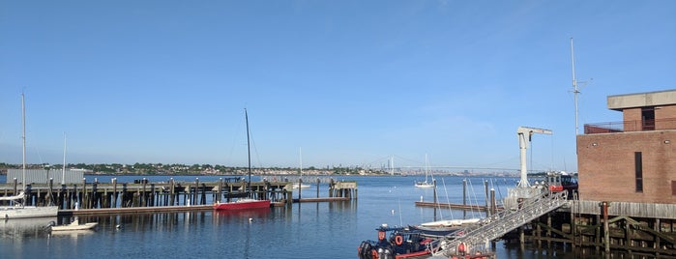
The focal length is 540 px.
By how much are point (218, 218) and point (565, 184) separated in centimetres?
4158

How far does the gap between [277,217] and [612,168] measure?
142 feet

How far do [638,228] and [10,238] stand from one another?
5101cm

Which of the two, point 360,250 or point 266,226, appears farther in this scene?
point 266,226

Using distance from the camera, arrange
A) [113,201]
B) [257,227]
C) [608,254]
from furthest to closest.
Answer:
[113,201] > [257,227] > [608,254]

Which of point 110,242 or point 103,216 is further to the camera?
point 103,216

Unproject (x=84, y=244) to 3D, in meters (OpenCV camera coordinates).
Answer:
(-21.35, 9.74, 45.62)

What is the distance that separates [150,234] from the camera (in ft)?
176

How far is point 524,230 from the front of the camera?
46812mm

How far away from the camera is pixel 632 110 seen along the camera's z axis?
4112cm

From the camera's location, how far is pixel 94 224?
5547cm

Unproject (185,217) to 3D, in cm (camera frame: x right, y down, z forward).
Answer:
(-1961, 1136, 6950)

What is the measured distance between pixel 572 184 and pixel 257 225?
3373 cm

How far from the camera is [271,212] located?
78.7m

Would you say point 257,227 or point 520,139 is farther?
point 257,227

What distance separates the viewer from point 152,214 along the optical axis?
7231 centimetres

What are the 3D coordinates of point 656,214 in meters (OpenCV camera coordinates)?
(21.24, 5.65, 36.16)

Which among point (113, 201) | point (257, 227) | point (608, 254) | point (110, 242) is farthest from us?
point (113, 201)

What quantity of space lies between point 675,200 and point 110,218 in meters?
57.9

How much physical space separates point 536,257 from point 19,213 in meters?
56.1

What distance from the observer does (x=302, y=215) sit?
245ft

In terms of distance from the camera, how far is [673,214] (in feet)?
116

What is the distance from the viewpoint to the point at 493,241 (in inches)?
1768
